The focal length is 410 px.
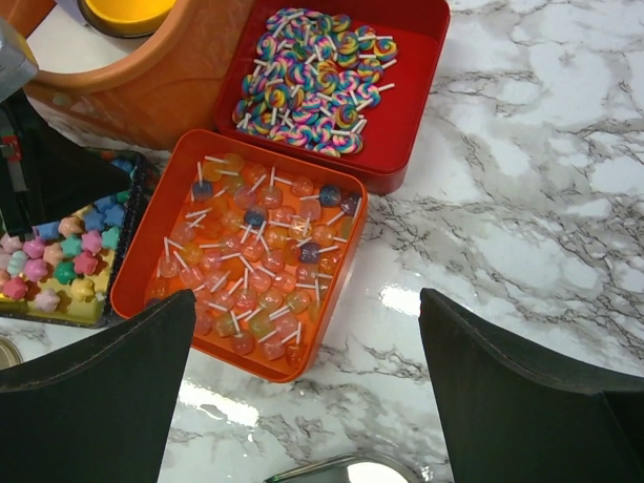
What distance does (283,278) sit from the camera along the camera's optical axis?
394 millimetres

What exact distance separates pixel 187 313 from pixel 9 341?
0.399 m

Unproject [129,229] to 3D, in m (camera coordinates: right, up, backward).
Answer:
(-0.178, 0.011, -0.380)

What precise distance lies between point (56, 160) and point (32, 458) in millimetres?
294

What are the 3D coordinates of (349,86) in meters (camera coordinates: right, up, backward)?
(0.028, 0.160, -0.427)

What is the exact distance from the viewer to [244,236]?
1.328 ft

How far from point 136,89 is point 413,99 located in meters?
0.262

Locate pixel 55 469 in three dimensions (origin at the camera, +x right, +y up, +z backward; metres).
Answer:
(-0.048, -0.041, -0.072)

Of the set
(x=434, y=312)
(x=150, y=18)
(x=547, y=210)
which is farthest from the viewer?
(x=547, y=210)

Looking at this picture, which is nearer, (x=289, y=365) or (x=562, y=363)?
(x=562, y=363)

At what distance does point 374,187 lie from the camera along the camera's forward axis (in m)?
0.389

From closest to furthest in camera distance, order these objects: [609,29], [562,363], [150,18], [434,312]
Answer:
[562,363]
[434,312]
[150,18]
[609,29]

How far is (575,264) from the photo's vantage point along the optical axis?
0.374 meters

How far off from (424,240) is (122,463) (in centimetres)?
33.7

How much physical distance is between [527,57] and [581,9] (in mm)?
77

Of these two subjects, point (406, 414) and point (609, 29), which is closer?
point (406, 414)

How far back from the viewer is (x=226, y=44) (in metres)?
0.371

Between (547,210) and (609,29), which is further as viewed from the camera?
(609,29)

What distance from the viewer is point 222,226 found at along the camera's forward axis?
41.5cm

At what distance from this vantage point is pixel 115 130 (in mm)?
390

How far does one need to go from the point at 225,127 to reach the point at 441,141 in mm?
212

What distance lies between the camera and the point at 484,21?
1.430 ft

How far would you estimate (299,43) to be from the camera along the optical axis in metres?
0.424
